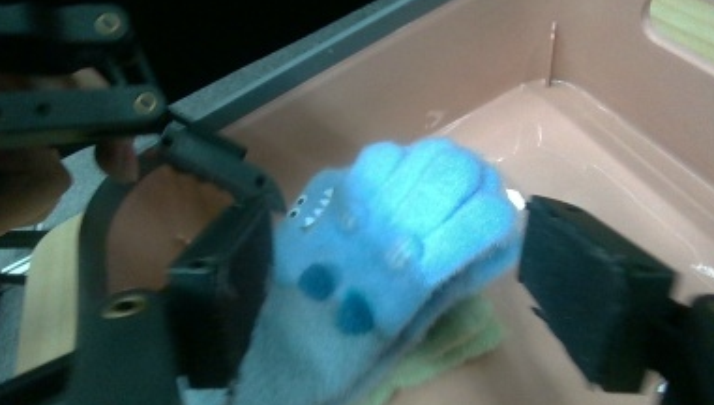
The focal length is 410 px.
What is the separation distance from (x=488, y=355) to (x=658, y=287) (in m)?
0.124

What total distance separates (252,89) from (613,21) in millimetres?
175

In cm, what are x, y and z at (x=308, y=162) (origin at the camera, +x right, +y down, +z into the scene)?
(-2.7, -2.3, 23.0)

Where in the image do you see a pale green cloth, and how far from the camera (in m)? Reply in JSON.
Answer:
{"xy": [448, 351], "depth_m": 0.159}

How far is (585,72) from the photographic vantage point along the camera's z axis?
8.88 inches

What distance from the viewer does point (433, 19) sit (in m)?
0.199

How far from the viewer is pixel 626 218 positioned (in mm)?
193

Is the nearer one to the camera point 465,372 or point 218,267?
point 218,267

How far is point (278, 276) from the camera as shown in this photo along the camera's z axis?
5.93 inches

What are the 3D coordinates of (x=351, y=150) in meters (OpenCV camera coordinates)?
(-0.003, -0.030, 0.237)

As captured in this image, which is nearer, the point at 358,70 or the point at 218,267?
the point at 218,267

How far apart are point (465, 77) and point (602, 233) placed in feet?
0.559

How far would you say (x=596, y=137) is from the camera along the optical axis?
8.62 inches

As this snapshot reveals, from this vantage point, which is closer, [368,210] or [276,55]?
[368,210]

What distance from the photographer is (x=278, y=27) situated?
1123 mm

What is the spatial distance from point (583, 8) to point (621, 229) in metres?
0.111

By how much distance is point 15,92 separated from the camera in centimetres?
10.5

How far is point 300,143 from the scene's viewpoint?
220mm
